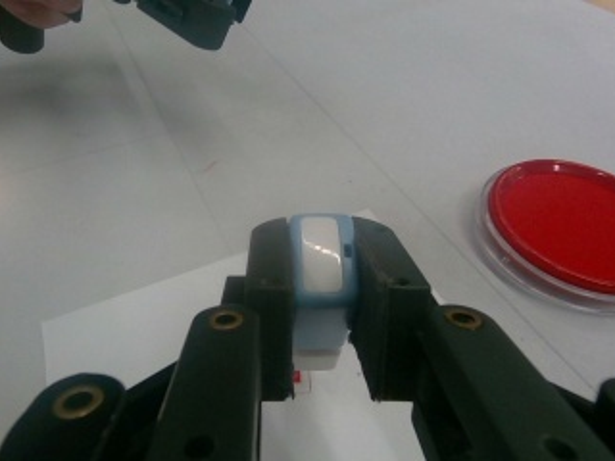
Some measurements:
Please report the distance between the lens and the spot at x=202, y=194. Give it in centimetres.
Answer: 20.7 cm
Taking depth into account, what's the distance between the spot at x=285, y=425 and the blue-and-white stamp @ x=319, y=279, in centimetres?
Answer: 8.2 cm
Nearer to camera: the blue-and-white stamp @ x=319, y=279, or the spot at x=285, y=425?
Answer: the blue-and-white stamp @ x=319, y=279
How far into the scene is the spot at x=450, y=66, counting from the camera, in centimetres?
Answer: 30.2 cm
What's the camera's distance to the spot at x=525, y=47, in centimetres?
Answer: 32.6 cm
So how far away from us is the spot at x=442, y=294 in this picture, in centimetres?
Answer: 17.6 cm
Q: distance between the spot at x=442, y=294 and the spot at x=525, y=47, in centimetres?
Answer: 25.0 cm
